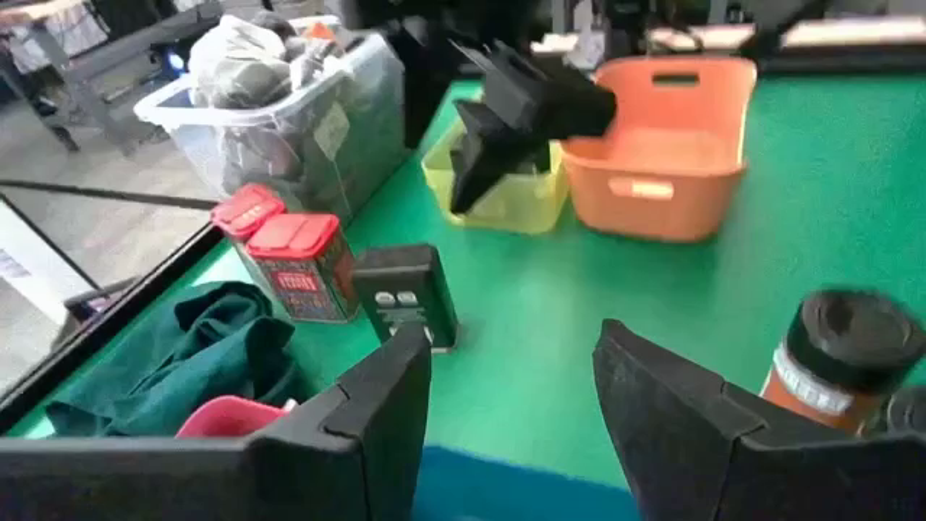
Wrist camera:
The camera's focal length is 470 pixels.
The Euclidean distance from the gripper fingertips to the dark lid near (854, 333) is 18 cm.
The range from the camera to the teal cloth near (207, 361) is 29 cm.
In its own frame, the gripper should go toward the teal cloth by 17 cm to the left and 10 cm down.
